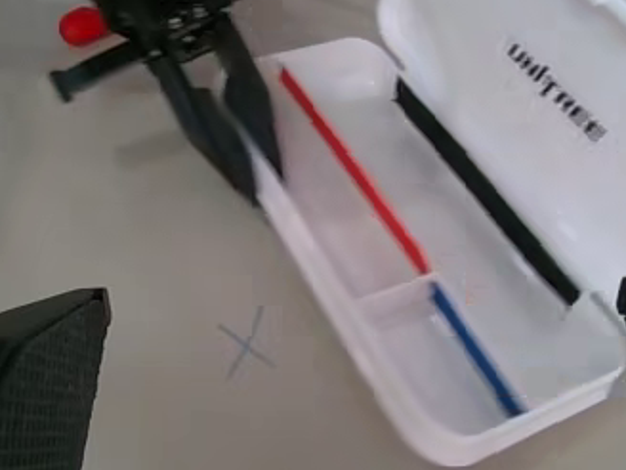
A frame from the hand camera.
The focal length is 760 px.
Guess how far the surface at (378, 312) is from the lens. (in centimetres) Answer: 29.6 centimetres.
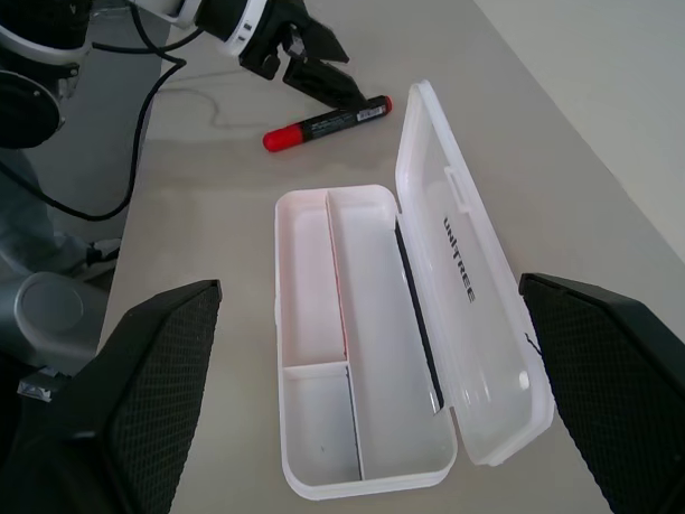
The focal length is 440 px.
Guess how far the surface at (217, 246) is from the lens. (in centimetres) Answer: 31.7 centimetres.
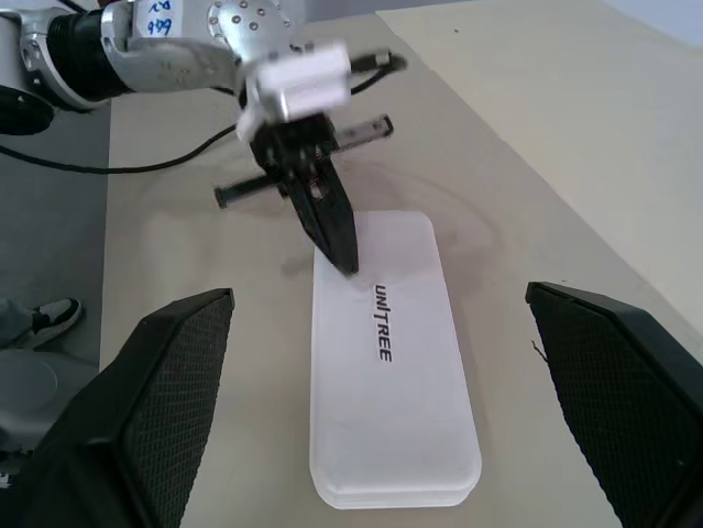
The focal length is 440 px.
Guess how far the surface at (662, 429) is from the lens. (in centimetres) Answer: 6.2 centimetres.
